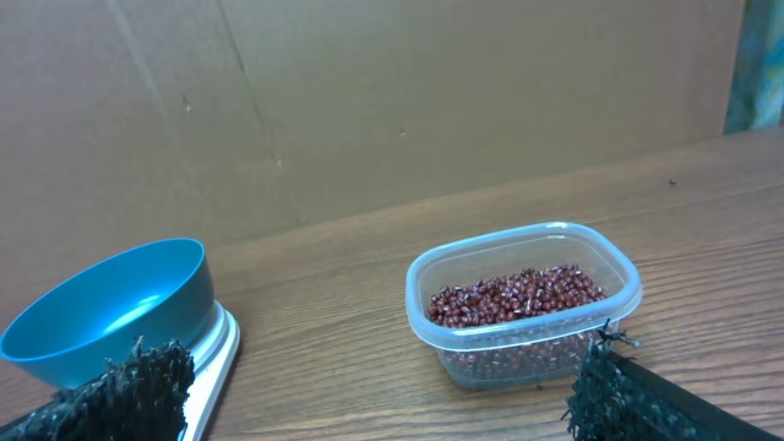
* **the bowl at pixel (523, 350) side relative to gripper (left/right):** Right.
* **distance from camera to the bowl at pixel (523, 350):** 26.1 cm.
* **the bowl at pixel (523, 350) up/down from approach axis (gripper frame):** Down: 11.7 cm.
